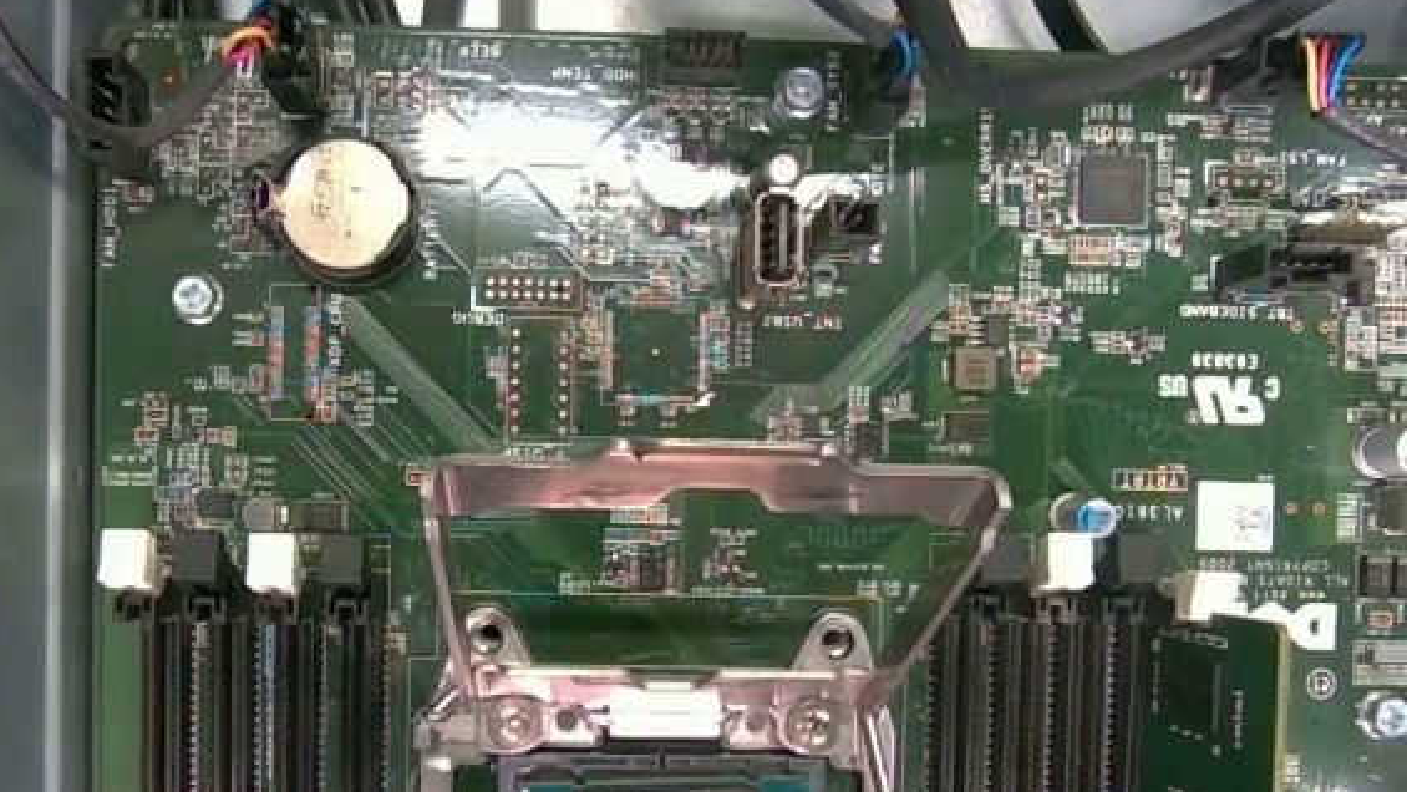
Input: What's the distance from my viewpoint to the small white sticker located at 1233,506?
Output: 16.3 centimetres
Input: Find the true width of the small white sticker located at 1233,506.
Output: 1.3 centimetres
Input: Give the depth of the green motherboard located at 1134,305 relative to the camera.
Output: 16.2 centimetres
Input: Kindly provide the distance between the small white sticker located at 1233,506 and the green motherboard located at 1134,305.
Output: 3.8 centimetres
